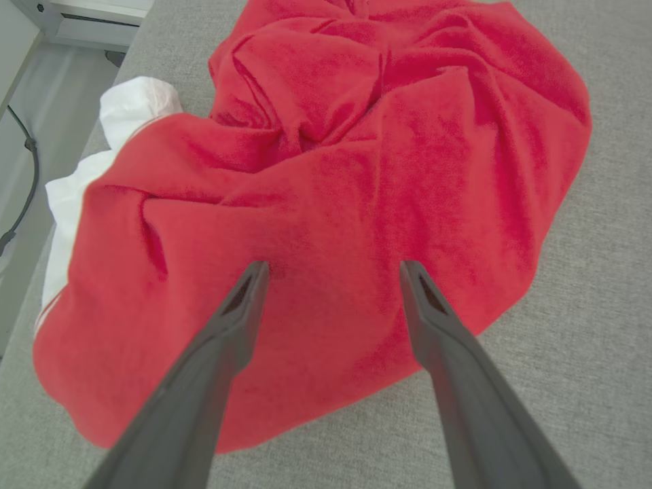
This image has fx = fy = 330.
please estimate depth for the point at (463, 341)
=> about 7.4 cm
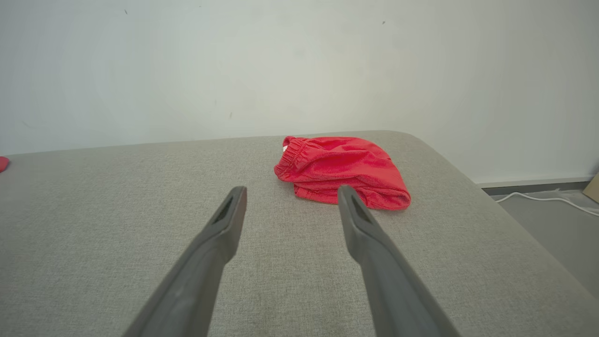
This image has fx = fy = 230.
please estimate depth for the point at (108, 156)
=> about 40.0 cm
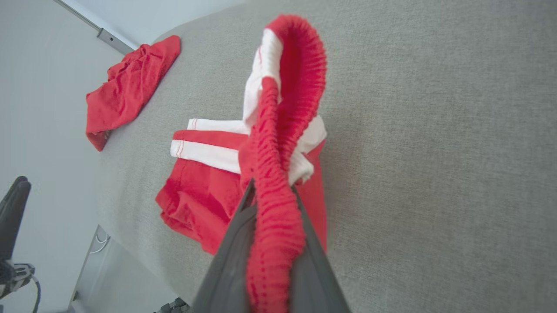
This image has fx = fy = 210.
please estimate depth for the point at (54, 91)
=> about 73.2 cm
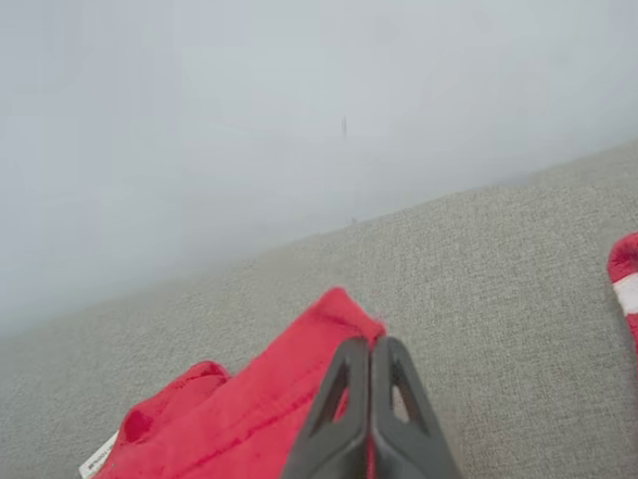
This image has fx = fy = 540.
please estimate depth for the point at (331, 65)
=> about 41.4 cm
